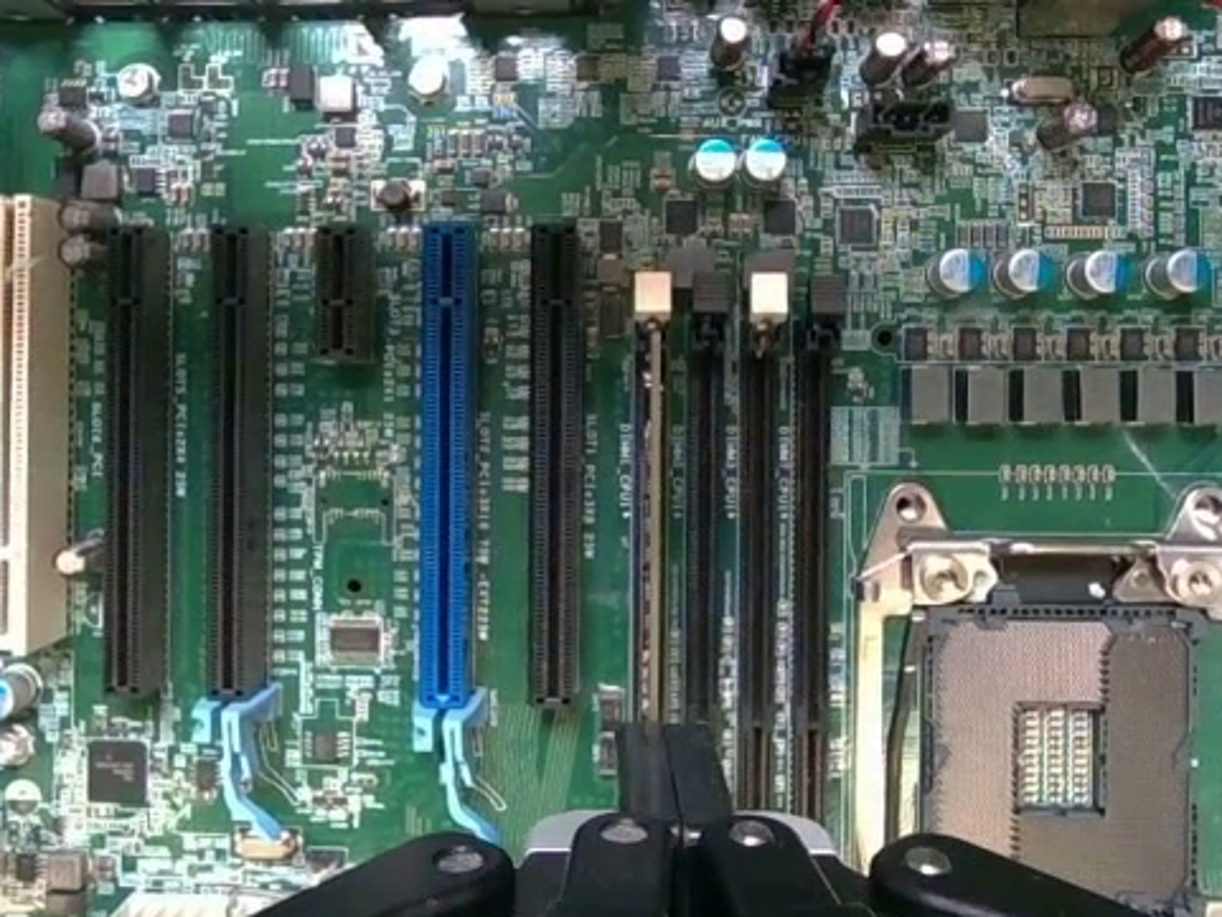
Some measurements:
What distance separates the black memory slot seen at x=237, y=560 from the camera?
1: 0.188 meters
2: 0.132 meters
1
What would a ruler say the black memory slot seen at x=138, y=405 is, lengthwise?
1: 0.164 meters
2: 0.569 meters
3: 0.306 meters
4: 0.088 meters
4
